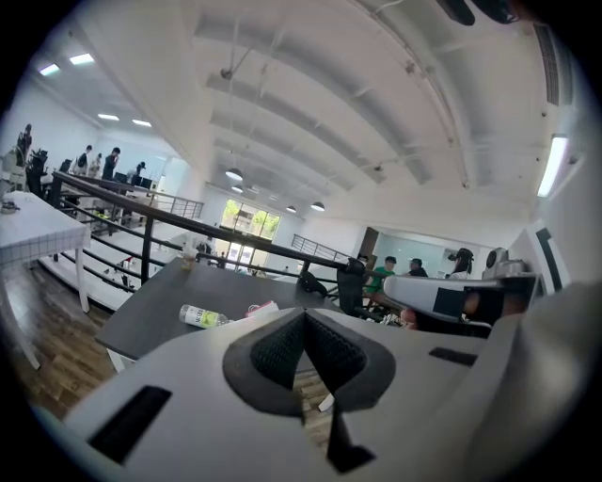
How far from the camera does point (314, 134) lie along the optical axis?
3.270 m

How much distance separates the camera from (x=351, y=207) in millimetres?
5658

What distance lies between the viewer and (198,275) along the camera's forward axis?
74.5cm

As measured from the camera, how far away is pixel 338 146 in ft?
11.795

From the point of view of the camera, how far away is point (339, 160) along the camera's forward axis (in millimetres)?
4370

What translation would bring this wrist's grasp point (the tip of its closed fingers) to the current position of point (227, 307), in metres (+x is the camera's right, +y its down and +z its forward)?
(-0.381, 0.268, 0.484)

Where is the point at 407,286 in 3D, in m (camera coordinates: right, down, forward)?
(0.089, 0.041, 0.106)

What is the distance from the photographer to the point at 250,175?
21.120ft

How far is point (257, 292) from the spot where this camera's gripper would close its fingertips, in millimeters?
866

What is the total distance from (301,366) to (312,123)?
14.541ft

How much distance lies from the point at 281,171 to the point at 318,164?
165.7 centimetres

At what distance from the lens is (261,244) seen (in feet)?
3.920

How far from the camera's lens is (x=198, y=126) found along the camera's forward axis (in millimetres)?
2927

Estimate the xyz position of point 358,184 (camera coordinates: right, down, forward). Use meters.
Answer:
(2.227, -2.303, 5.541)

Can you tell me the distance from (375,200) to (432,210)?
2005 millimetres

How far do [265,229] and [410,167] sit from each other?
6.733m

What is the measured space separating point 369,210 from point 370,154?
2034 millimetres

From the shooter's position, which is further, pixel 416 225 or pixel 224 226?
pixel 224 226

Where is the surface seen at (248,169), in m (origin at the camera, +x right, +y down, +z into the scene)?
(-2.644, -3.281, 6.020)

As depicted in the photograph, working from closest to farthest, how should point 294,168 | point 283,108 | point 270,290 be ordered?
point 270,290 → point 283,108 → point 294,168

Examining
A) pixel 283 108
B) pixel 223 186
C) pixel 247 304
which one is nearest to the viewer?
pixel 247 304

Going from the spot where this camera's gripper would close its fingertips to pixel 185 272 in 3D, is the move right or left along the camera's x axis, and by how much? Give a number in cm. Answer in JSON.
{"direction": "left", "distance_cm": 73.1}

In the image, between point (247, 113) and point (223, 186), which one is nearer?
point (247, 113)

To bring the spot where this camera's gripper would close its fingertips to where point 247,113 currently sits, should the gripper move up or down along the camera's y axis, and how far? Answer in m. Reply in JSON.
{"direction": "up", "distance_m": 3.613}

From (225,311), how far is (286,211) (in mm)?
7414

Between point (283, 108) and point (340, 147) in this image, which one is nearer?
point (283, 108)

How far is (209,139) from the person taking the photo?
3963mm
